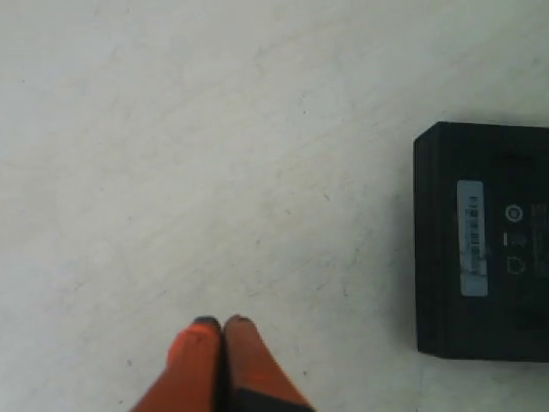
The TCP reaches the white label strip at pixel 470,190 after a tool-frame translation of 83 mm right, 21 mm up and 63 mm forward.
